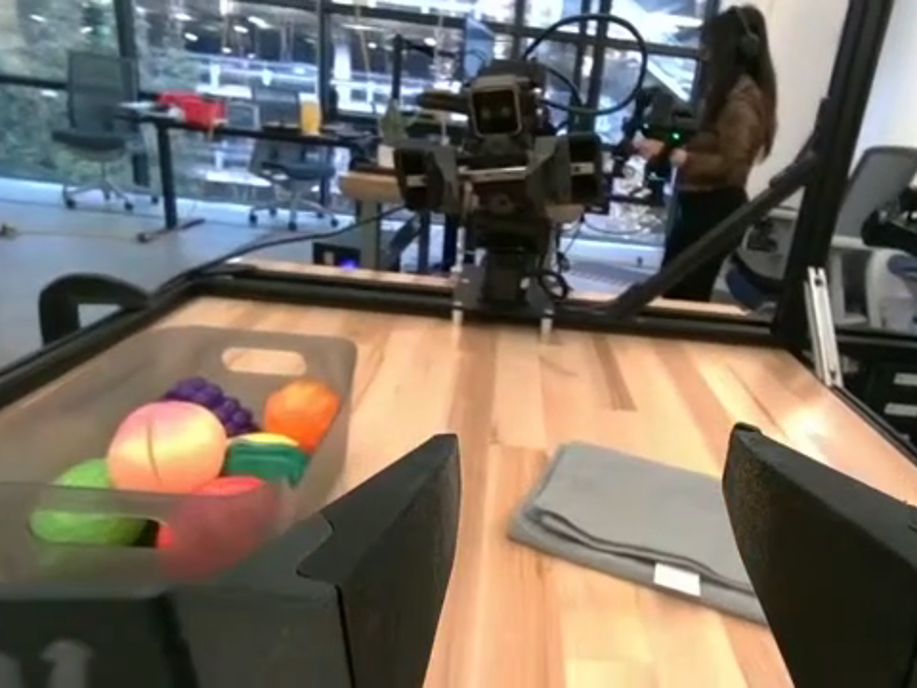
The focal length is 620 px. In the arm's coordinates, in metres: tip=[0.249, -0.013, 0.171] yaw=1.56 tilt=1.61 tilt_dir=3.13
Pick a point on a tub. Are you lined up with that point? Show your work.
Tub: pixel (29, 459)
Where the gripper would land if it went straight down: below the image
Error right in the image ≈ -0.254 m
Error up in the image ≈ 0.183 m
Image right, in the arm's axes = (cos(yaw), sin(yaw)) = (cos(1.56), sin(1.56)) = (0.011, 1.000)
Image up, in the arm's axes = (-sin(yaw), cos(yaw)) = (-1.000, 0.011)
Move = error right · image right + error up · image up = -0.254 · (0.011, 1.000) + 0.183 · (-1.000, 0.011) = (-0.186, -0.252) m
Goal = tip + move = (0.249, -0.013) + (-0.186, -0.252) = (0.063, -0.265) m
Distance to move = √((-0.186)² + (-0.252)²) = 0.313 m
Lined up (within 0.02 m)? 0.313 ≥ 0.02, so no
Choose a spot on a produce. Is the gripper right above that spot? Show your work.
Produce: pixel (165, 450)
Where the gripper would land if it went straight down: below the image
Error right in the image ≈ -0.173 m
Error up in the image ≈ 0.166 m
Image right, in the arm's axes = (cos(yaw), sin(yaw)) = (cos(1.56), sin(1.56)) = (0.011, 1.000)
Image up, in the arm's axes = (-sin(yaw), cos(yaw)) = (-1.000, 0.011)
Move = error right · image right + error up · image up = -0.173 · (0.011, 1.000) + 0.166 · (-1.000, 0.011) = (-0.168, -0.171) m
Goal = tip + move = (0.249, -0.013) + (-0.168, -0.171) = (0.081, -0.184) m
Distance to move = √((-0.168)² + (-0.171)²) = 0.240 m
Lined up (within 0.02 m)? 0.240 ≥ 0.02, so no
